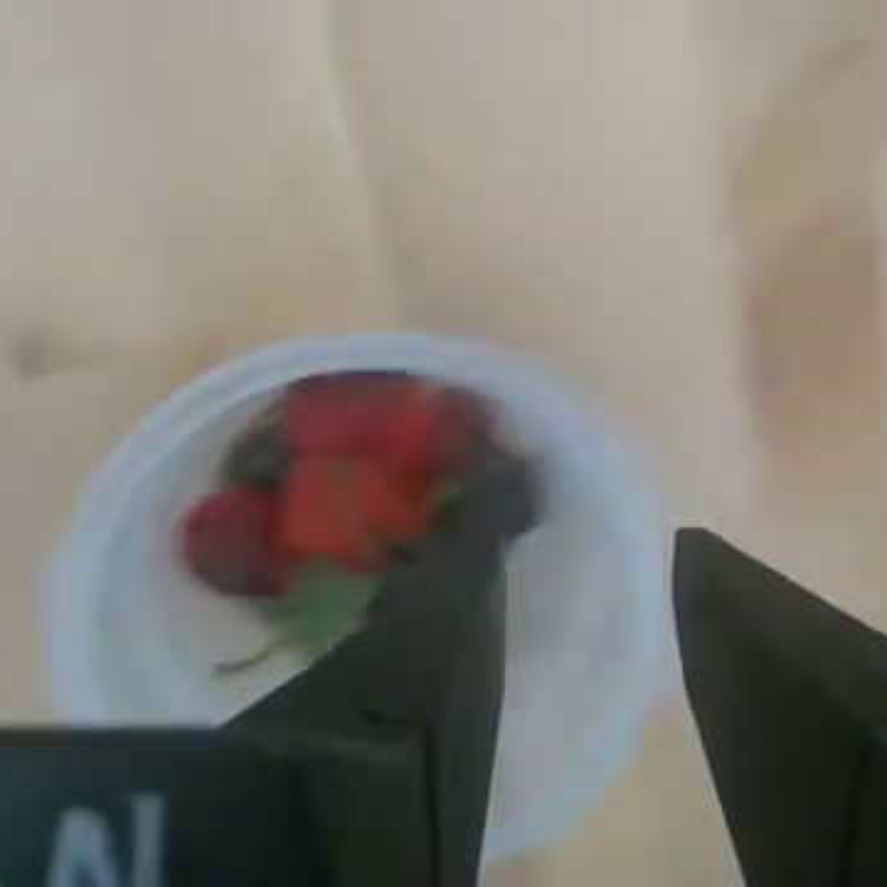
What distance is the produce at (341, 481) from the robot's fingertips? A rough figure will do.
About 4 inches.
